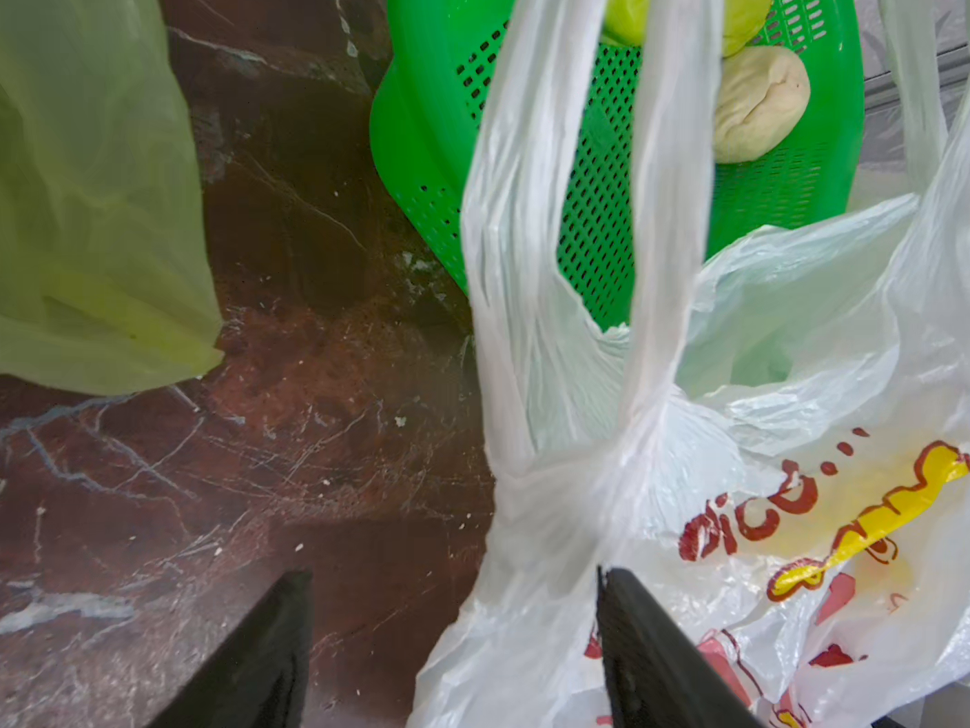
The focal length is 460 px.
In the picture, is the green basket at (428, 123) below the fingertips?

No.

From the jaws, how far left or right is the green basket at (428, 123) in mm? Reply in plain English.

The TCP must translate sideways to align with the green basket, by 7 millimetres left.

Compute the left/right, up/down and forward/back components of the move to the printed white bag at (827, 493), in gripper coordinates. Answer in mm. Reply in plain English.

The TCP reaches the printed white bag at (827, 493) after a tool-frame translation of 131 millimetres right, 33 millimetres down and 59 millimetres forward.

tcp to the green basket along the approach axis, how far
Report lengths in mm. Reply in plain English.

The forward offset of the green basket from the gripper's fingertips along the tool axis is 68 millimetres.

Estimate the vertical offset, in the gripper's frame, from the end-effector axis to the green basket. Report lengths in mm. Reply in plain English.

For the arm to point straight at the green basket, its up/down shift in the gripper's own frame is 79 millimetres up.

